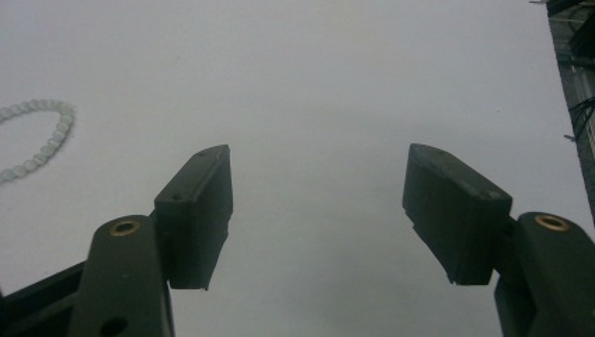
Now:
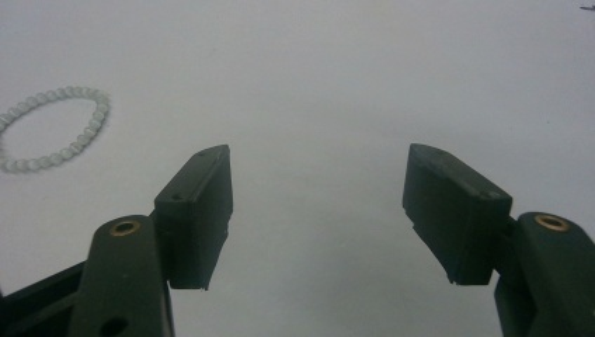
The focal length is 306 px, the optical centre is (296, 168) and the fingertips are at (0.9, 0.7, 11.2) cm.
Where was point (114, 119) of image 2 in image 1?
[79, 130]
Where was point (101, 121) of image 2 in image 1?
[66, 132]
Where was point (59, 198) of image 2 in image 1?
[23, 210]
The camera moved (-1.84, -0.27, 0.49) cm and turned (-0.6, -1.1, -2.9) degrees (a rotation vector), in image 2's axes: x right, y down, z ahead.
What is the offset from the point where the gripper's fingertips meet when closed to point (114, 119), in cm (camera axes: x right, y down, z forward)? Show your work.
In image 1: (79, 130)
Lens distortion: small
Corrected for the turn = (79, 130) rotated by (0.6, 1.1, 2.9) degrees = (90, 117)
Shift in x = 90 - 114 = -24 px
Pixels from centre = 90 - 296 = -206 px
Depth = (focal length · move right - pixels from centre · move ahead) / shift = (306 · (-1.84) - (-206) · 0.49) / (-24) = (-563.04 - (-100.94)) / (-24) = -462.1 / (-24) = 19.3 cm
Right of the camera = (x - centre x) · depth / focal length = (114 - 296) · 19.3 / 306 = -11.5 cm
Down from the camera = (y - centre y) · depth / focal length = (119 - 168) · 19.3 / 306 = -3.1 cm
Offset = (right, down, depth) - fingertips = (-11.5, -3.1, 19.3) - (0.9, 0.7, 11.2) = (-12.4, -3.8, 8.1) cm
Between the fingers? no
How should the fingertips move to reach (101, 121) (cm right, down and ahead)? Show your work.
In image 1: (66, 132)
Lens distortion: small
Corrected for the turn = (66, 132) rotated by (0.6, 1.1, 2.9) degrees = (77, 118)
Shift in x = 77 - 101 = -24 px
Pixels from centre = 77 - 296 = -219 px
Depth = (focal length · move right - pixels from centre · move ahead) / shift = (306 · (-1.84) - (-219) · 0.49) / (-24) = (-563.04 - (-107.31)) / (-24) = -455.73 / (-24) = 19.0 cm
Right of the camera = (x - centre x) · depth / focal length = (101 - 296) · 19.0 / 306 = -12.1 cm
Down from the camera = (y - centre y) · depth / focal length = (121 - 168) · 19.0 / 306 = -2.9 cm
Offset = (right, down, depth) - fingertips = (-12.1, -2.9, 19.0) - (0.9, 0.7, 11.2) = (-13.0, -3.6, 7.8) cm
Between the fingers? no
